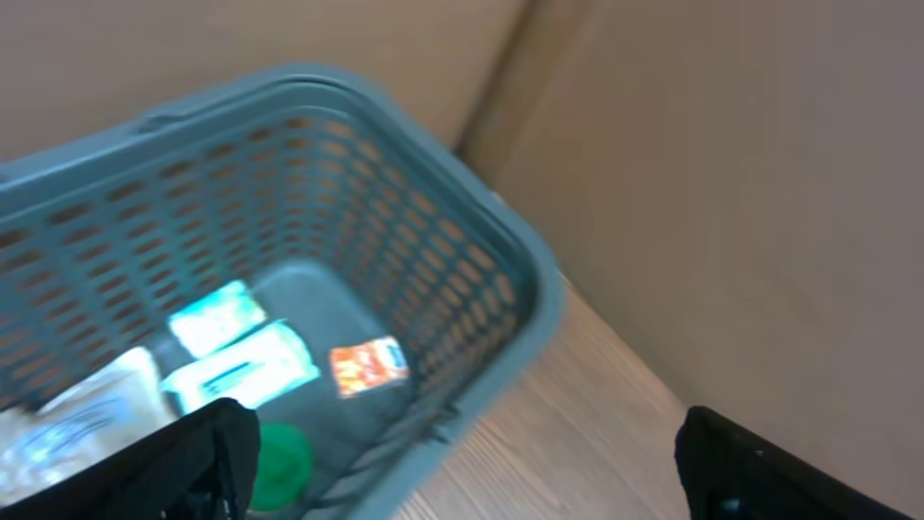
fingertip distance (the grey grid basket located at (x=277, y=185)) (cm):
41.0
